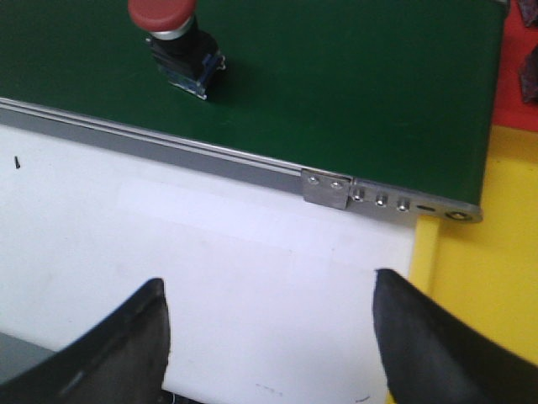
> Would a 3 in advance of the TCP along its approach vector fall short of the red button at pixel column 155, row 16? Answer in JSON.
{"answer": true}
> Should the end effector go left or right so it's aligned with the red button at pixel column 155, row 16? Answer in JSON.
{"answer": "left"}
